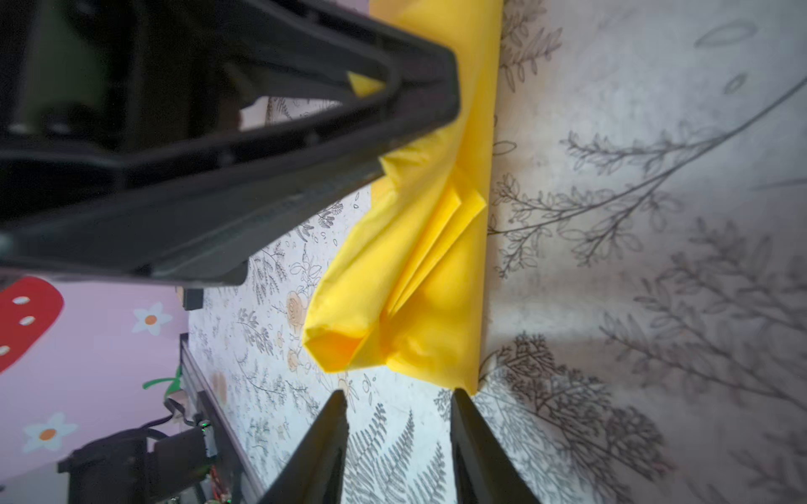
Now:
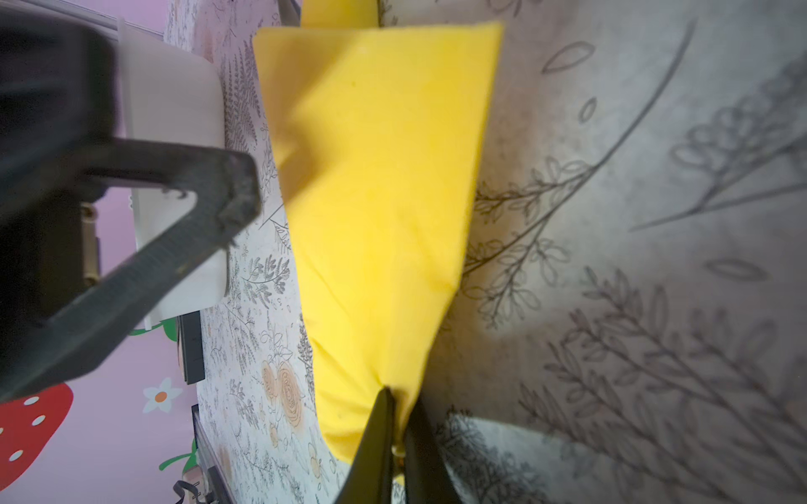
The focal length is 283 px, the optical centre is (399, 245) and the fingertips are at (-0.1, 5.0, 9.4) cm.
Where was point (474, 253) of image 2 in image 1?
[580, 200]
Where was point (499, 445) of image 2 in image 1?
[569, 363]
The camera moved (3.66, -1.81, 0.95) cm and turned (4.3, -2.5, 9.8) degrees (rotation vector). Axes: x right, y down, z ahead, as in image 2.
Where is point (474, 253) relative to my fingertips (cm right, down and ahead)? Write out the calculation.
Match in image 1: (580, 200)
Lens distortion: small
Corrected for the turn = (580, 200) rotated by (-4.3, 2.5, -9.8) degrees = (586, 189)
Disparity in x = 586 - 474 = 112 px
Pixels from centre = 586 - 399 = 187 px
Depth = (focal length * move right - pixels from centre * move ahead) / disparity = (283 * 3.66 - 187 * 0.95) / 112 = (1035.78 - 177.65) / 112 = 858.13 / 112 = 7.7 cm
Right of the camera = (x - centre x) * depth / focal length = (474 - 399) * 7.7 / 283 = 2.0 cm
Down from the camera = (y - centre y) * depth / focal length = (253 - 245) * 7.7 / 283 = 0.2 cm
From the fingertips = (right, down, depth) - fingertips = (2.0, 0.2, 7.7) - (-0.1, 5.0, 9.4) = (2.1, -4.8, -1.7) cm
If I closed now, would that point be between the fingertips? no
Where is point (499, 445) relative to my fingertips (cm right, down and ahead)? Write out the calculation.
Match in image 1: (569, 363)
Lens distortion: small
Corrected for the turn = (569, 363) rotated by (-4.3, 2.5, -9.8) degrees = (613, 358)
Disparity in x = 613 - 499 = 114 px
Pixels from centre = 613 - 399 = 214 px
Depth = (focal length * move right - pixels from centre * move ahead) / disparity = (283 * 3.66 - 214 * 0.95) / 114 = (1035.78 - 203.3) / 114 = 832.48 / 114 = 7.3 cm
Right of the camera: about 2.6 cm
Down from the camera: about 4.9 cm
From the fingertips = (right, down, depth) - fingertips = (2.6, 4.9, 7.3) - (-0.1, 5.0, 9.4) = (2.7, -0.1, -2.1) cm
If I closed now, would that point be between the fingertips? maybe
